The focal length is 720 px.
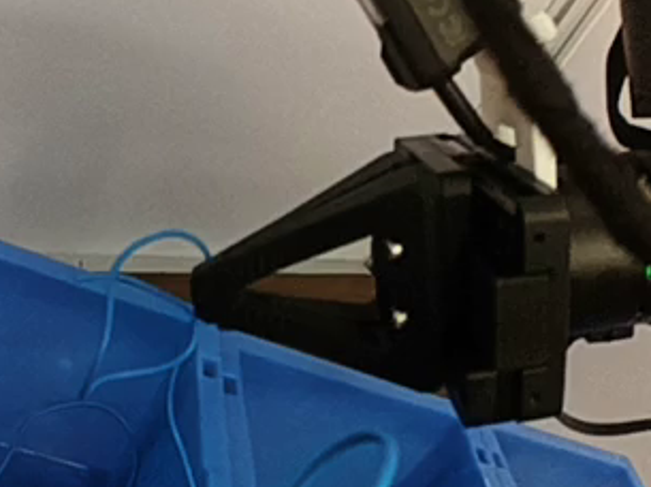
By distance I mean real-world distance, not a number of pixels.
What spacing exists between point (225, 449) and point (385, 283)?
0.09 metres

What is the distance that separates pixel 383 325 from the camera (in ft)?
0.72

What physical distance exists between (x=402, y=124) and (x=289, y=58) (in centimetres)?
16.9

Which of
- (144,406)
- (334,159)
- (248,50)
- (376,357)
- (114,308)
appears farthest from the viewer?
(334,159)

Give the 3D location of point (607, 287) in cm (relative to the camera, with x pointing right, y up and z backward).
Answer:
(8.3, -1.2, -20.1)

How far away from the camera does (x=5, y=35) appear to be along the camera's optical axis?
363 mm

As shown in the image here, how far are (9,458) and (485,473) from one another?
0.23 metres

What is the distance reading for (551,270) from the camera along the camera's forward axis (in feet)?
0.57

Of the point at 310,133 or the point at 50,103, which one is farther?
the point at 310,133

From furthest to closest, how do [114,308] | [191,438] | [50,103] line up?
[50,103]
[114,308]
[191,438]

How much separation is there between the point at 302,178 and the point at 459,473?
0.33m

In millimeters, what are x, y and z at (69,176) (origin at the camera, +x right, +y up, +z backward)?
(-171, 46, -460)

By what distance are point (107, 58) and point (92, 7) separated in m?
0.04

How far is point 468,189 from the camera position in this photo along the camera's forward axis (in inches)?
7.63

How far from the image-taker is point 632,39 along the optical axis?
0.22 m

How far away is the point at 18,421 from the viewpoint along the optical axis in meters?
0.31

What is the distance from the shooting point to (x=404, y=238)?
19.8cm

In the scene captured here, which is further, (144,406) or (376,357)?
(144,406)

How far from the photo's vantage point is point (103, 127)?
450mm

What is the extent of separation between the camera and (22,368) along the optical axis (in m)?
0.29

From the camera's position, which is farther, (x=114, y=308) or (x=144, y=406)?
(x=144, y=406)

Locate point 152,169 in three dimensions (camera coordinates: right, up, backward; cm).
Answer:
(-12.3, 5.3, -50.2)

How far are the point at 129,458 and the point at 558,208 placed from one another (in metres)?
0.24
